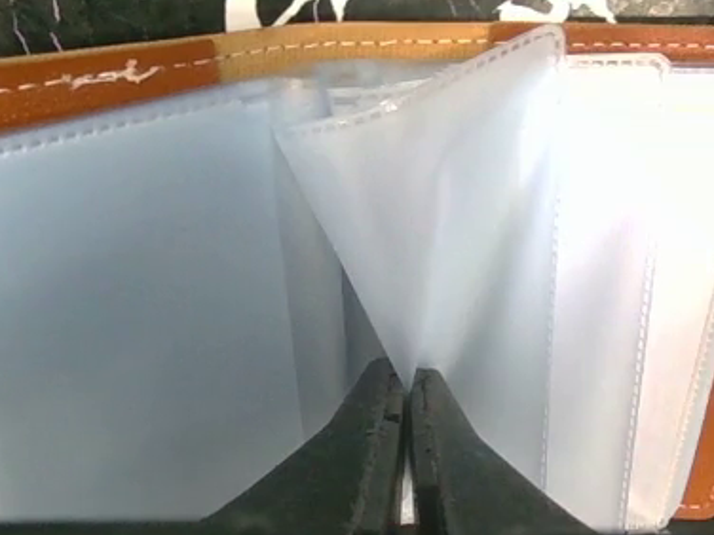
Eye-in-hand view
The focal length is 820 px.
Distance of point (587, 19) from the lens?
In camera coordinates, point (587, 19) has a depth of 12.6 centimeters.
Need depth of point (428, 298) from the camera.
From the viewpoint of this photo, point (428, 298) is 12.6 centimeters away.
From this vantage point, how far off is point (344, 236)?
The depth of point (344, 236) is 12.0 centimeters.
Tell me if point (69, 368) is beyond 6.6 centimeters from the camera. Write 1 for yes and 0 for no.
1
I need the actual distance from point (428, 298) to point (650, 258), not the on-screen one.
The direct distance between point (428, 298) and point (650, 258) works out to 4.2 centimeters.
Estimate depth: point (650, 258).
Along the camera's viewing axis, point (650, 258) is 13.8 centimeters out.
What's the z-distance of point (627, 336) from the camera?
The distance from the camera to point (627, 336) is 14.4 centimeters.
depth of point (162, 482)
The camera depth at point (162, 482) is 13.1 centimeters.
